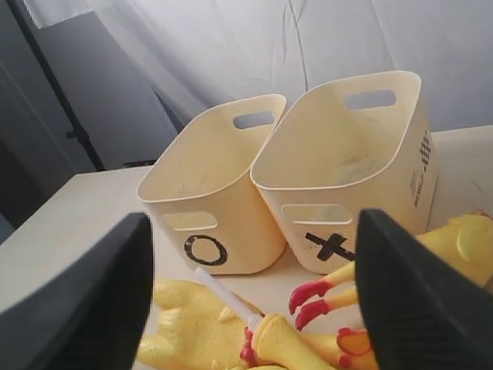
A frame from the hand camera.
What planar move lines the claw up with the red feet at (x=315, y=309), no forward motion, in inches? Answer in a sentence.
It needs 2.6 inches to the right and 11.0 inches down.
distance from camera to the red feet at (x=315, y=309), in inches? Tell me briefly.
19.1 inches from the camera.
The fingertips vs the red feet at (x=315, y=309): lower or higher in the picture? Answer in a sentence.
In the picture, the fingertips appear higher than the red feet at (x=315, y=309).
